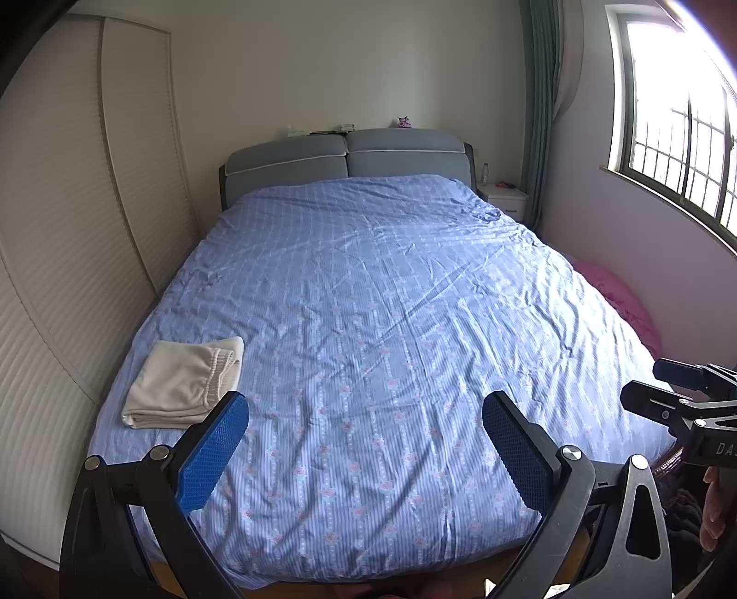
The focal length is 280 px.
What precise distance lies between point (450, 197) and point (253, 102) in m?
1.69

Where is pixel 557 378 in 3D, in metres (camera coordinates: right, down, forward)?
(0.469, 0.158, 0.565)

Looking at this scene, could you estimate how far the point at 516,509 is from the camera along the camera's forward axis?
377 millimetres

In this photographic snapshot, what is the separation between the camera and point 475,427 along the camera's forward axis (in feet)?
1.67

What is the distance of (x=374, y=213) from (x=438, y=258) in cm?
52.7

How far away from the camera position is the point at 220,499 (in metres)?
0.40

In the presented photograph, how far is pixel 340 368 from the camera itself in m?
0.64

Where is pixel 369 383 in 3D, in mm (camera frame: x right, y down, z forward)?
(10, 151, 601)

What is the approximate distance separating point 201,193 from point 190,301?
174.3 centimetres

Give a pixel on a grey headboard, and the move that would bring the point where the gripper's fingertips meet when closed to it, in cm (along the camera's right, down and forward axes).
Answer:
(346, 157), offset (-13.2, -113.0, 164.4)

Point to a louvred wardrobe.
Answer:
(69, 231)

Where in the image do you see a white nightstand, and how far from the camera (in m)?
[505,201], 1.996 m

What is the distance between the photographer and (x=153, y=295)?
1.53 meters

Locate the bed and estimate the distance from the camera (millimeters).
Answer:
(392, 323), 743 millimeters

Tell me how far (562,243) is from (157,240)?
120.26 inches

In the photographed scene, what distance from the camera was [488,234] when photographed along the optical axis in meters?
1.17

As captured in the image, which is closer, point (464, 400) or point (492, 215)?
point (464, 400)

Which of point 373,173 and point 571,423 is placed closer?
point 571,423

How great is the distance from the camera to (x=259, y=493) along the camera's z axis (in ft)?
1.39

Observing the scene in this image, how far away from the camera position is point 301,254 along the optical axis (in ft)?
3.48

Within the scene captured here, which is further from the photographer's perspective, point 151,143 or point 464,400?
point 151,143
